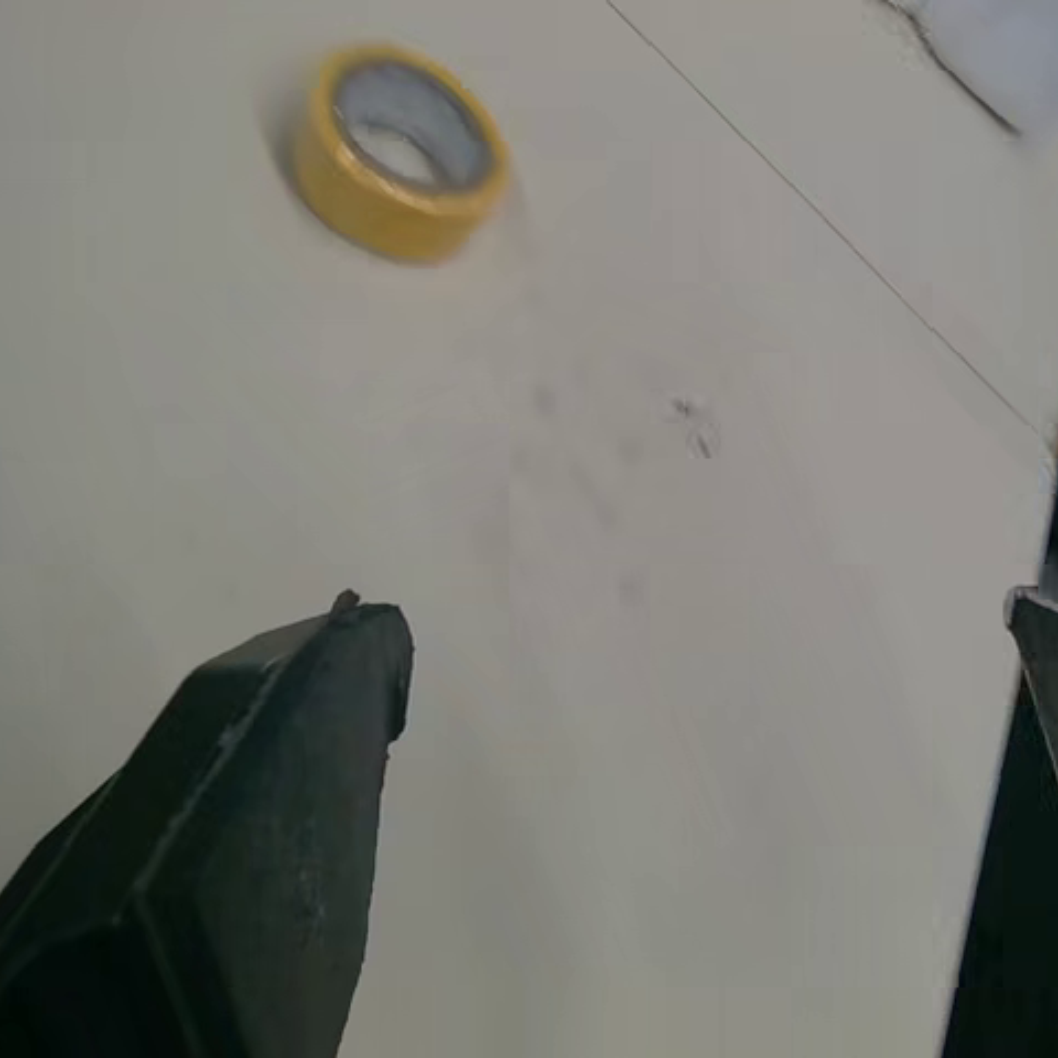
Could you tell me whether the tape roll would fit into a gap 1.9 centimeters wide? nope
Estimate depth: the tape roll. Give it in centimetres. Round it. Leave out the unit. 20
